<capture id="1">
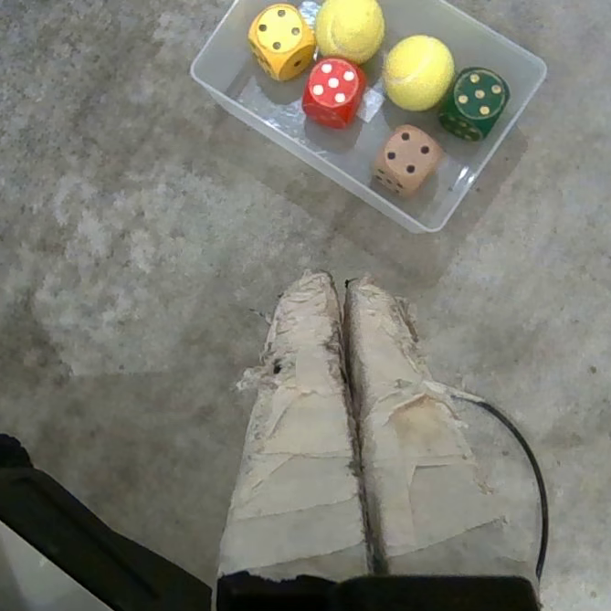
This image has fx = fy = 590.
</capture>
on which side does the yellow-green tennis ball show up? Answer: right
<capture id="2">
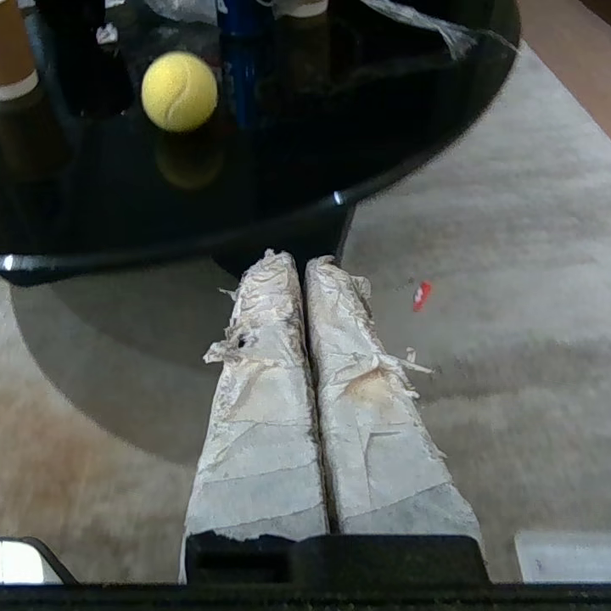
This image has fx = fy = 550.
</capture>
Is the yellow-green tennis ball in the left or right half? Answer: left
